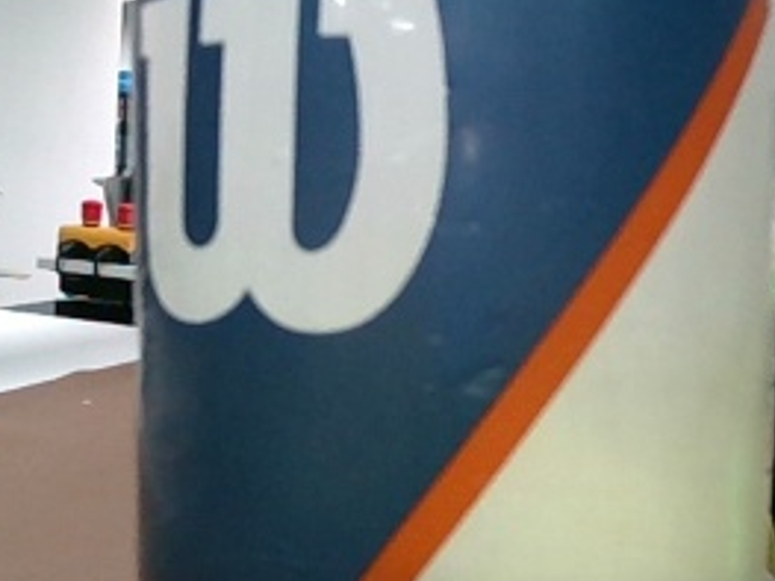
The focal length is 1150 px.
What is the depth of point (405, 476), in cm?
9.5
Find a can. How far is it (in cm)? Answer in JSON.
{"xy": [464, 60], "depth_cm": 9.0}
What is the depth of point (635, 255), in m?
0.097
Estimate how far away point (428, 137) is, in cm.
9.1
